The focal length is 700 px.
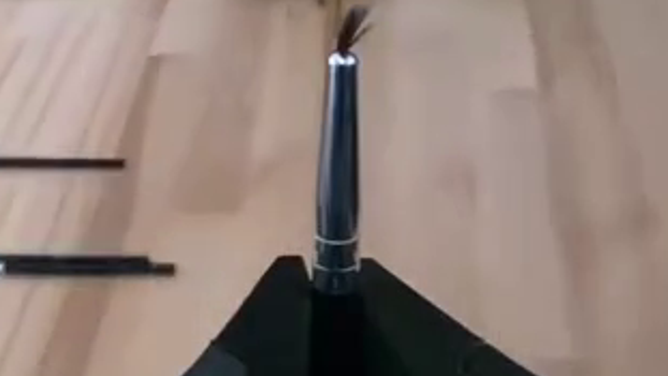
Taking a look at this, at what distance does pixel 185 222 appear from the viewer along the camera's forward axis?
1.332ft

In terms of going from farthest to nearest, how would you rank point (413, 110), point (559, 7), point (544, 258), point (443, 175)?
point (559, 7) → point (413, 110) → point (443, 175) → point (544, 258)

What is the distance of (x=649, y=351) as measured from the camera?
33.9 cm

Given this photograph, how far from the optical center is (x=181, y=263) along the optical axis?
0.388 meters

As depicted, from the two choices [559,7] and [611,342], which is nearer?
[611,342]

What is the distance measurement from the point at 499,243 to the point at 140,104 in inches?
10.10

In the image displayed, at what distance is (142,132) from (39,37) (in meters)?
0.156

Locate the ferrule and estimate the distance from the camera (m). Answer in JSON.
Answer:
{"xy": [329, 271], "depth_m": 0.095}

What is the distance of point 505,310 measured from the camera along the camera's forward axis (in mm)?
357

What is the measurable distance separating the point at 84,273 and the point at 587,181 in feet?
0.947

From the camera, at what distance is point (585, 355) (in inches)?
13.34

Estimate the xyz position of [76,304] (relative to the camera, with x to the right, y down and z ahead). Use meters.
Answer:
(-0.143, 0.064, 0.375)

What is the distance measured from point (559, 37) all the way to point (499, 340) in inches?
9.20

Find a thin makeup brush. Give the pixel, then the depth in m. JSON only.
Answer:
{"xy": [336, 168], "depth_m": 0.095}

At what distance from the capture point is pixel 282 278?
9.7 cm

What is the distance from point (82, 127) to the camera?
1.526ft

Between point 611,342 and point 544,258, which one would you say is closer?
point 611,342

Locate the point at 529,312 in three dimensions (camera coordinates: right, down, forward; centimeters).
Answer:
(9.5, 6.1, 35.5)

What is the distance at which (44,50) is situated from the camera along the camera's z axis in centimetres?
52.4
